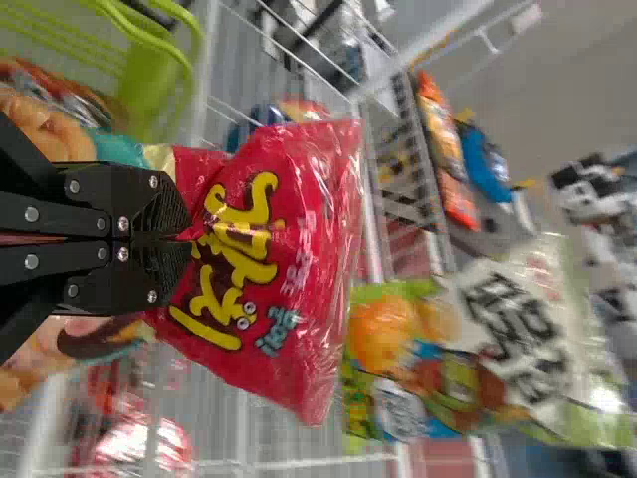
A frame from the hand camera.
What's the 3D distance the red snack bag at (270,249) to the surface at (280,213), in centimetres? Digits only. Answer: 1.7
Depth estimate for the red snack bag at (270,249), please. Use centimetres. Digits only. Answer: 17.6
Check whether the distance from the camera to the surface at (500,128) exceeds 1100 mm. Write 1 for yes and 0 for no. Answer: 1
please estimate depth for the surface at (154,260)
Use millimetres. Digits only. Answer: 147
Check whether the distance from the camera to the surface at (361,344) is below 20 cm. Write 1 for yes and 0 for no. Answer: 0
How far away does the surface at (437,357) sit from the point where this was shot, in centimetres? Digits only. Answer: 31.8
